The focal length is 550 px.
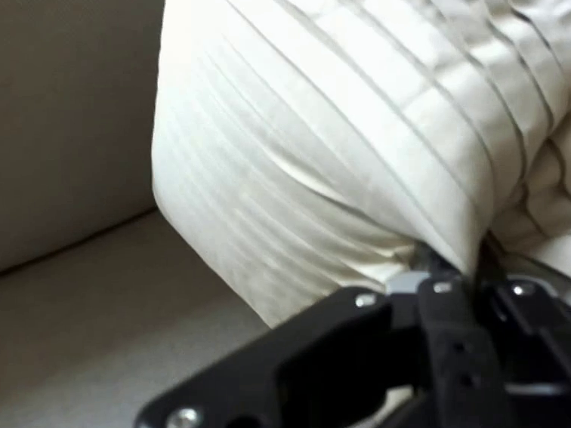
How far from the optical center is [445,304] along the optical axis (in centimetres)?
11.7

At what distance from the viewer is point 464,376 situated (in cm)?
8.8

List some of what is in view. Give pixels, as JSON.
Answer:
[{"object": "end pillow", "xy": [344, 132]}]

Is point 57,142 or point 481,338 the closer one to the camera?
point 481,338

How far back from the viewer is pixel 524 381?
0.105 m

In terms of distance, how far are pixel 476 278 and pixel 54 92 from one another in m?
0.346

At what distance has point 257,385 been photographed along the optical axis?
0.094 metres

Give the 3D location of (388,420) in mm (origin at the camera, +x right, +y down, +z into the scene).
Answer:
(17, 33, 88)

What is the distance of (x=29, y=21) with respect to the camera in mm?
355

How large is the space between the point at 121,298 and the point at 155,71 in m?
0.207

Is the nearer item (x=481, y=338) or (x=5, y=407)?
(x=481, y=338)

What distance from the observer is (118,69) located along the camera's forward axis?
0.394m

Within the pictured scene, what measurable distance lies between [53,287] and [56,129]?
17.9 centimetres

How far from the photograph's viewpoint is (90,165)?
1.505 ft

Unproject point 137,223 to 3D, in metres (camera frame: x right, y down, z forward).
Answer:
(-0.135, 0.009, 0.529)

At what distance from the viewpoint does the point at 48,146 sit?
0.432 meters

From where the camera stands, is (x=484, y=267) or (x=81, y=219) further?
(x=81, y=219)

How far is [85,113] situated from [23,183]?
0.291ft
